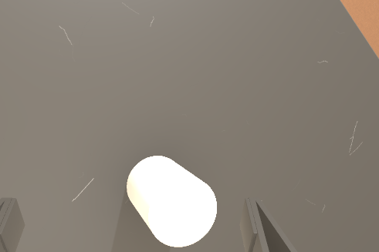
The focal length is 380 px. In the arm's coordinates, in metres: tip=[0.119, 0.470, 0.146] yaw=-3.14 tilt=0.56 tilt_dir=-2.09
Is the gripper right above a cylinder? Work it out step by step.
Cylinder: at (171, 201)
Going straight down, the gripper lands at: (95, 155)
Error right in the picture ≈ 0.030 m
Error up in the picture ≈ -0.015 m
Picture right, in the arm's axes = (cos(yaw), sin(yaw)) = (cos(-3.14), sin(-3.14)) = (-1.000, -0.002)
Picture up, in the arm's axes = (-sin(yaw), cos(yaw)) = (0.002, -1.000)
Move = error right · picture right + error up · picture up = 0.030 · (-1.000, -0.002) + (-0.015) · (0.002, -1.000) = (-0.030, 0.015) m
Target = tip + move = (0.119, 0.470) + (-0.030, 0.015) = (0.089, 0.485) m
Length of the move = √((-0.030)² + 0.015²) = 0.034 m
Lined up (within 0.02 m)? 0.034 ≥ 0.02, so no
